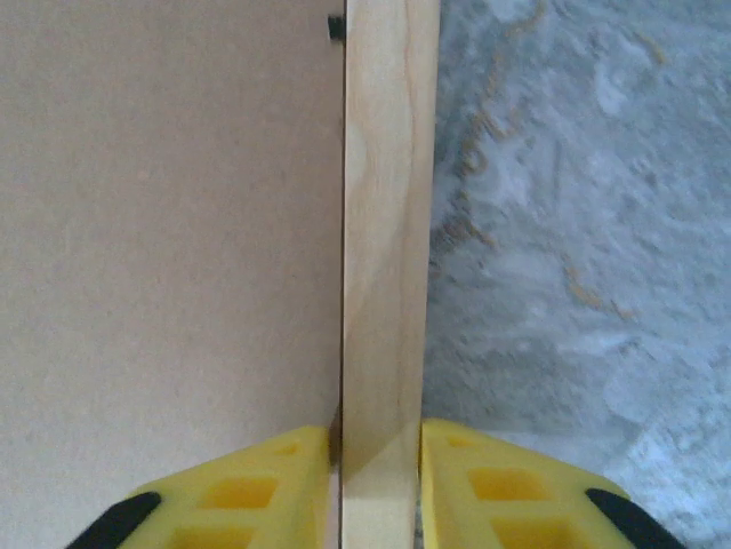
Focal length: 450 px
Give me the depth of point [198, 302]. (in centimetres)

10.4 centimetres.

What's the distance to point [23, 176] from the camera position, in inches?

4.0 inches.

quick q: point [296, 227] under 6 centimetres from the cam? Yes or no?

No.

